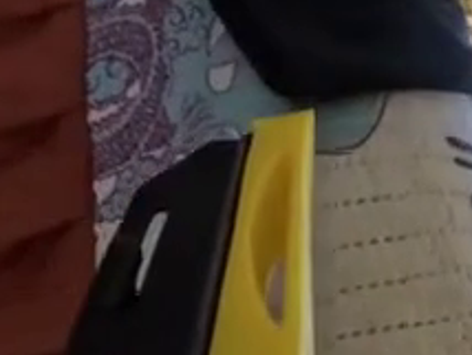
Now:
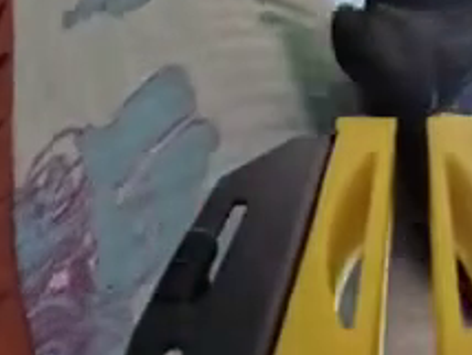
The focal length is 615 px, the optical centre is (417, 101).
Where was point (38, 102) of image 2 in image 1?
out of view
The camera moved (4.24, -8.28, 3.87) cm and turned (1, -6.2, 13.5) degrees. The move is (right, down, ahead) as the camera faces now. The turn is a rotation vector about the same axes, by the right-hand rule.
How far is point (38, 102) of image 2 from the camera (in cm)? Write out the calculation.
Same point in image 1: out of view, so can't triangulate
Depth by eye ≈ 26.0 cm
